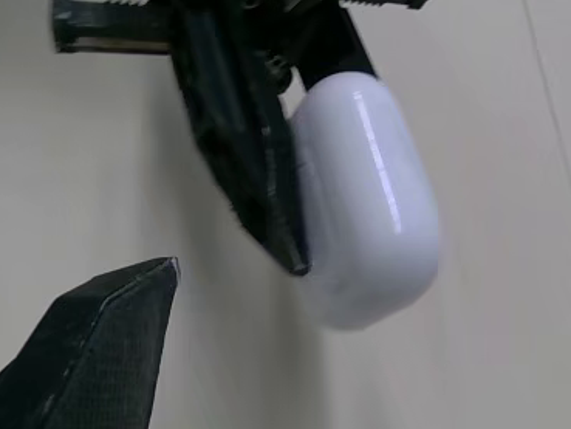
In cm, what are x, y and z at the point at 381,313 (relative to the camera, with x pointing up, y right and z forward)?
(-2.0, 2.0, 12.3)

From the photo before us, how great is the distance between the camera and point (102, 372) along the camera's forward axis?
7.3 cm

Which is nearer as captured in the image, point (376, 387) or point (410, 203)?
point (410, 203)

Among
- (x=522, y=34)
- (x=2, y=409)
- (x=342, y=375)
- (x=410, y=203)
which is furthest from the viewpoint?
(x=522, y=34)

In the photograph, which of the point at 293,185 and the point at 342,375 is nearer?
the point at 293,185

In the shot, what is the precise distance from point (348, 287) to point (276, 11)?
0.086 meters

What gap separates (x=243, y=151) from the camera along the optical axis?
0.130 m

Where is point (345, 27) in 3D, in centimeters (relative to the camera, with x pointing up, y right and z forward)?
(5.4, 1.7, 17.2)

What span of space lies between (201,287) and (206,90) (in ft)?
0.390

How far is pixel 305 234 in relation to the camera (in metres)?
0.128

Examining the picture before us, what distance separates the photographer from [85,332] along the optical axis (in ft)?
0.234

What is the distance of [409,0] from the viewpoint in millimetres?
180

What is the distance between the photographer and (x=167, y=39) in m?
0.164

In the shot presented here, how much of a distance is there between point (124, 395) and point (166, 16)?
11.4 centimetres

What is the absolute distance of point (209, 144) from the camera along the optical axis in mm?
142

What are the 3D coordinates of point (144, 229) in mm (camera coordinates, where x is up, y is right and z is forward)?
(-6, -55, 244)

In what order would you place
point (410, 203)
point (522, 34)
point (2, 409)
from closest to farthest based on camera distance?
point (2, 409) → point (410, 203) → point (522, 34)

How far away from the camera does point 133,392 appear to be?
8.4 centimetres

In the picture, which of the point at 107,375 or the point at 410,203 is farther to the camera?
the point at 410,203

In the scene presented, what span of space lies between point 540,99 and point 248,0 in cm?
28.5

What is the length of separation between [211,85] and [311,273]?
48mm

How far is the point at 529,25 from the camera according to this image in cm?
41.2

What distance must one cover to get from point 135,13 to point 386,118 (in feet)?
0.246
